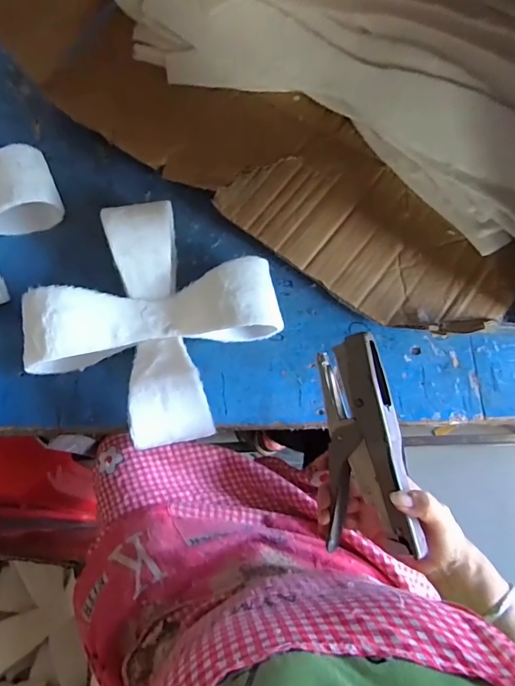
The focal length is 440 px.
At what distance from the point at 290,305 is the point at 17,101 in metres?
0.47

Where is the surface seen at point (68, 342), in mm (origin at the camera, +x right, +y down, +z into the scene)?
(-188, 0, 422)

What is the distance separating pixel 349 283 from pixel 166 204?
225mm

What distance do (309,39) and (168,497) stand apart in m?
0.60

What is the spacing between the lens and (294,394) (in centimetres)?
48.6

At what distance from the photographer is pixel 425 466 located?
136.8 cm

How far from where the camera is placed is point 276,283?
20.74 inches

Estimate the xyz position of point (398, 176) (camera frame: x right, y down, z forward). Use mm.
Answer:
(176, -209, 576)

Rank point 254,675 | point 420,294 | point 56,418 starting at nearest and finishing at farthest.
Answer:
point 254,675 → point 56,418 → point 420,294

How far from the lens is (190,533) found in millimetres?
481

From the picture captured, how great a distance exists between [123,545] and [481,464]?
119.0 cm

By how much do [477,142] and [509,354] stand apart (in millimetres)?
250

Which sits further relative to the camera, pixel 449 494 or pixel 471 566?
pixel 449 494

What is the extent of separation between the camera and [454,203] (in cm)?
55.9

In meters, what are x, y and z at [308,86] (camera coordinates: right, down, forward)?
(0.064, -0.331, 0.593)

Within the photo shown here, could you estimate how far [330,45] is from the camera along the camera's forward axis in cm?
56.6

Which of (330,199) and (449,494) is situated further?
(449,494)

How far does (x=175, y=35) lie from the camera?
60.4cm

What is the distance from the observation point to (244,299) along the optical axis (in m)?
0.45

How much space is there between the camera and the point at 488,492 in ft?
4.31

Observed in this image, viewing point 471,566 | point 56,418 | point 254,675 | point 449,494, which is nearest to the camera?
point 254,675

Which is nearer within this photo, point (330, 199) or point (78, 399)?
point (78, 399)

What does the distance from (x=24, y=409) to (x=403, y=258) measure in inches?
18.47
